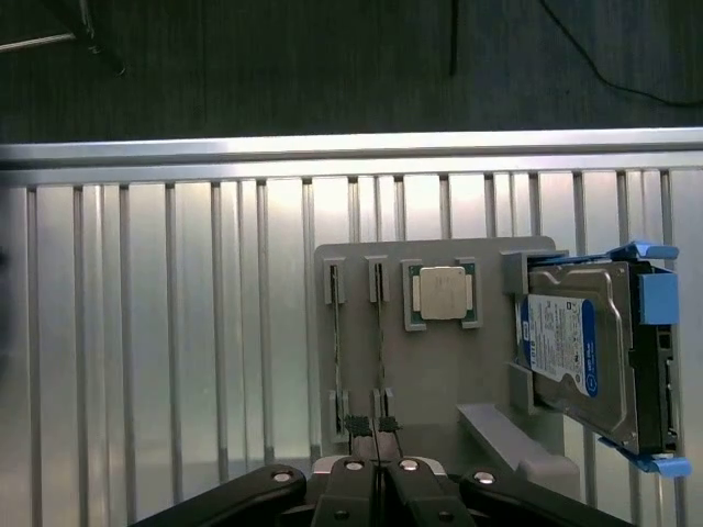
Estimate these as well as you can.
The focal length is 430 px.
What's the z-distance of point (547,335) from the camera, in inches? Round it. 12 inches
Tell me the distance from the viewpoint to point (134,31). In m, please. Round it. 1.24 metres
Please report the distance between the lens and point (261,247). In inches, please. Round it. 15 inches
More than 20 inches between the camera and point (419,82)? yes
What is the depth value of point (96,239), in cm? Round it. 37 centimetres
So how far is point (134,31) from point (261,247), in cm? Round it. 122 centimetres
